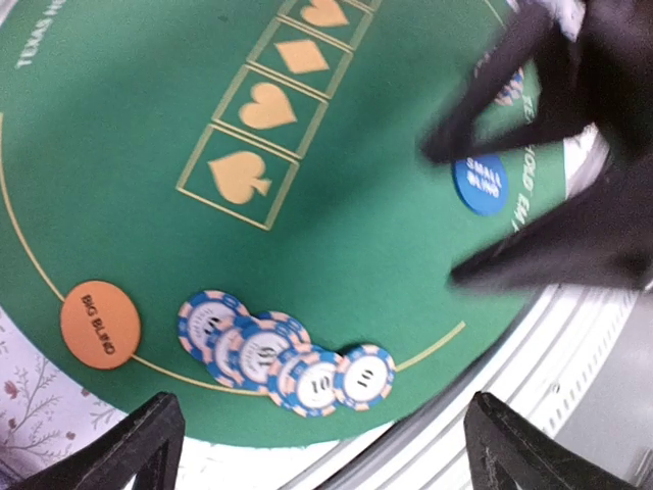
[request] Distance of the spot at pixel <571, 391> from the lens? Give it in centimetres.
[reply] 23.9 centimetres.
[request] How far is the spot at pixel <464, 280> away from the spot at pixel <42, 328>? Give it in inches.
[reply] 8.4 inches
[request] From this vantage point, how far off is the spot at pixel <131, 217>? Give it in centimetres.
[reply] 17.0 centimetres.
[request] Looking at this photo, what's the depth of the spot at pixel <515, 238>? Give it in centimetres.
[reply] Close to 8.1 centimetres.
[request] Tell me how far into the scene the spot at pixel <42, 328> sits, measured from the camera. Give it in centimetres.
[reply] Somewhere near 15.0 centimetres.
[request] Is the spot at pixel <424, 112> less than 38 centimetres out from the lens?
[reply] yes
